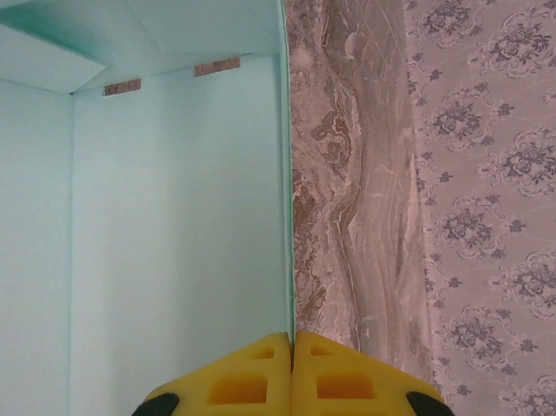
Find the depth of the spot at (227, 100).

0.150 m

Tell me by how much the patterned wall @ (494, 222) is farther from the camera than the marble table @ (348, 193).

0.066 m

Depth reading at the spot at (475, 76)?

0.378 m

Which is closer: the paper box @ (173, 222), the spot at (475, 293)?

the paper box @ (173, 222)

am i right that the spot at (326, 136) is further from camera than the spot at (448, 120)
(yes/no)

no

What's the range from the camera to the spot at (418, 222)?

0.381 m

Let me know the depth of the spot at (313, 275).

0.264 m

